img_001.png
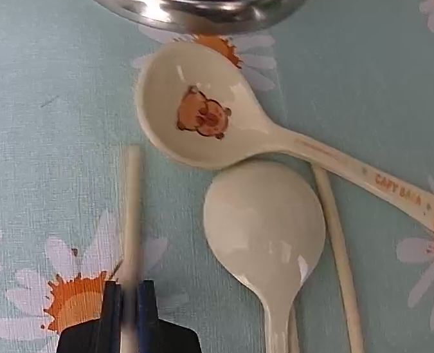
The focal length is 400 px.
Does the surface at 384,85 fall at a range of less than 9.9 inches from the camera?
Yes
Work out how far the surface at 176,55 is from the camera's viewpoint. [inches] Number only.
5.0
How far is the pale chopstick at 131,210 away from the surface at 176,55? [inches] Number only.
2.1
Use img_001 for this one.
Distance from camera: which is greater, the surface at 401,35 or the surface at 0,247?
surface at 401,35
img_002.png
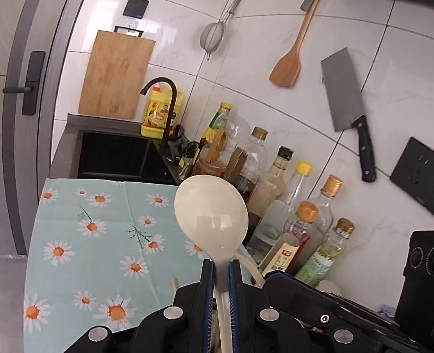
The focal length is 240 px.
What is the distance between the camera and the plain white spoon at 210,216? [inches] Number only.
4.7
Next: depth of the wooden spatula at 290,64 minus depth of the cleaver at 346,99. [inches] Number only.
5.7
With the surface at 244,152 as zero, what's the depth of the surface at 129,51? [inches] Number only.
12.0
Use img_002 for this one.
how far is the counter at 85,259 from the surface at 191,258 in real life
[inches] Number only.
8.3
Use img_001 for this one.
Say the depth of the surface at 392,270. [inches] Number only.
5.7
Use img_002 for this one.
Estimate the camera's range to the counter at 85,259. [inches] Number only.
14.2
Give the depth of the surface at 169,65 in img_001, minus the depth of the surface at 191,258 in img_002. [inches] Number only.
-13.2
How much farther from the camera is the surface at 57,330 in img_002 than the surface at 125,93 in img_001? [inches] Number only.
3.4
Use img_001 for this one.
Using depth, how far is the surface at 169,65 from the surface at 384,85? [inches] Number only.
3.8
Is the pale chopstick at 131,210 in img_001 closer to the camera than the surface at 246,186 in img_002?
Yes
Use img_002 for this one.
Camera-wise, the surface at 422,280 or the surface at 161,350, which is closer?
surface at 161,350
